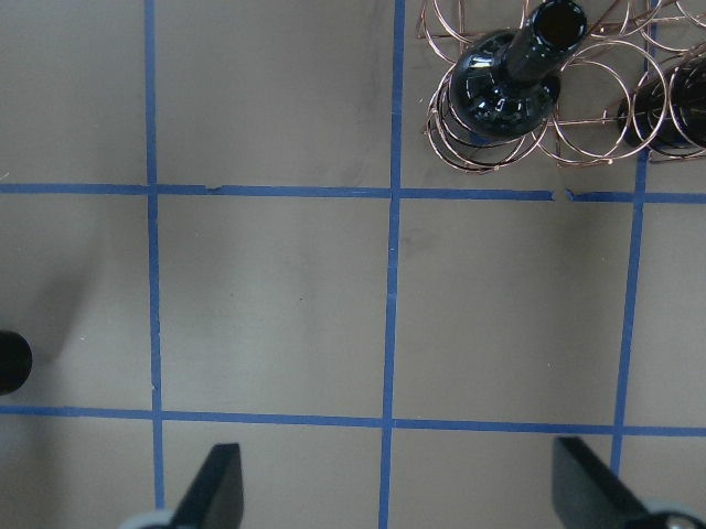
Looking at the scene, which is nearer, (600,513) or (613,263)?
(600,513)

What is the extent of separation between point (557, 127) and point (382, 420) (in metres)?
0.332

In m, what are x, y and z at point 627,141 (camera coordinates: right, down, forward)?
(0.251, -0.112, 0.478)

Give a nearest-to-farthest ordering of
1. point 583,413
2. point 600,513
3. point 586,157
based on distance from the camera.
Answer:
1. point 600,513
2. point 586,157
3. point 583,413

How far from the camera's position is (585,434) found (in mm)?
530

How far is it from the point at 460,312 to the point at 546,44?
317mm

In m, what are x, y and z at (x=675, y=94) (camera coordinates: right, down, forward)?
(0.236, -0.124, 0.378)

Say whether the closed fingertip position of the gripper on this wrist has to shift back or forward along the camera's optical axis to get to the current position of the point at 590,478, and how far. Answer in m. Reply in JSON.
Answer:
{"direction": "back", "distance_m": 0.039}

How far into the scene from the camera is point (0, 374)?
1.598ft

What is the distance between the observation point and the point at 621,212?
0.500m

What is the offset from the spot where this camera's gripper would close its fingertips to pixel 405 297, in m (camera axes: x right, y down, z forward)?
(0.036, -0.024, 0.359)

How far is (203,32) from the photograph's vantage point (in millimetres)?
494

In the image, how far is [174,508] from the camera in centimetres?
55.9

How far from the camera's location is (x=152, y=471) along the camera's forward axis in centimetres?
55.4

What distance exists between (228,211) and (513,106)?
30.3 cm

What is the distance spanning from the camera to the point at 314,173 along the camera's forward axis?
0.507 m

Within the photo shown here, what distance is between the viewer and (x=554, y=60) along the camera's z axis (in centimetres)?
25.4

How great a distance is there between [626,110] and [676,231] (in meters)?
0.132

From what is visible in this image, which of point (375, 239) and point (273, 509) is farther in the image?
point (273, 509)

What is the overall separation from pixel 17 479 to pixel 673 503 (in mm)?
713

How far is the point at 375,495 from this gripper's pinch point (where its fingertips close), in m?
0.433

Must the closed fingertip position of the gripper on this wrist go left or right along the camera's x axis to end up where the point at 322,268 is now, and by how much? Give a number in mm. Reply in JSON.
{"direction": "left", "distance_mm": 48}

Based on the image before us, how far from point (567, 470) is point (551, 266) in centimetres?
40.2

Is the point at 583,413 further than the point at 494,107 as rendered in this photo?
Yes

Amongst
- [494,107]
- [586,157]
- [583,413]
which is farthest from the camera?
[583,413]

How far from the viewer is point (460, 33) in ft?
1.592

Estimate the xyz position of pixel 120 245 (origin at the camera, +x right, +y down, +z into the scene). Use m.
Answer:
(-0.245, -0.016, 0.523)
